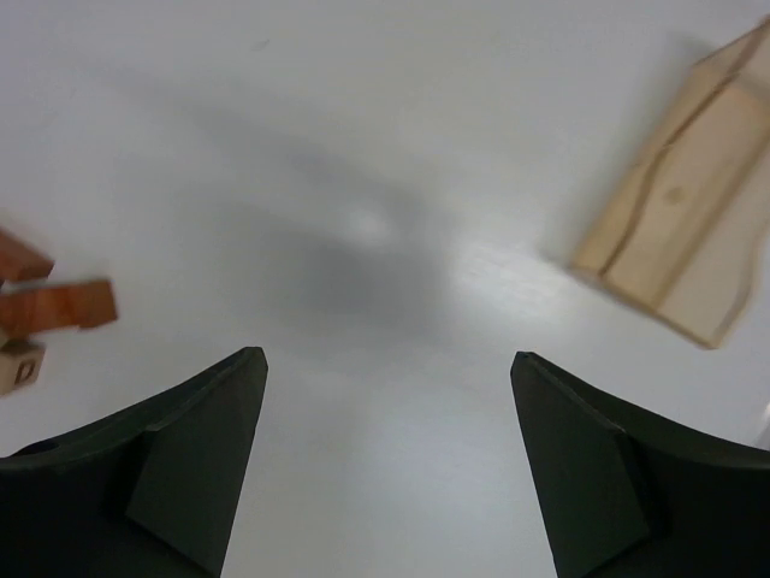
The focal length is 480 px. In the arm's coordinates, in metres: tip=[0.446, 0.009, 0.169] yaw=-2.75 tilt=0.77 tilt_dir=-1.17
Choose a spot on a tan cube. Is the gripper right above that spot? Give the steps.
Tan cube: pixel (19, 355)
Where the gripper would land: (388, 303)
Error right in the image ≈ -0.247 m
Error up in the image ≈ -0.033 m
Image right, in the arm's axes = (cos(yaw), sin(yaw)) = (cos(-2.75), sin(-2.75)) = (-0.924, -0.382)
Image up, in the arm's axes = (-sin(yaw), cos(yaw)) = (0.382, -0.924)
Move = error right × image right + error up × image up = -0.247 × (-0.924, -0.382) + (-0.033) × (0.382, -0.924) = (0.216, 0.125) m
New position = tip + move = (0.446, 0.009) + (0.216, 0.125) = (0.662, 0.134) m
Distance to move = √(0.216² + 0.125²) = 0.250 m
Lined up (within 0.02 m)? 0.250 ≥ 0.02, so no
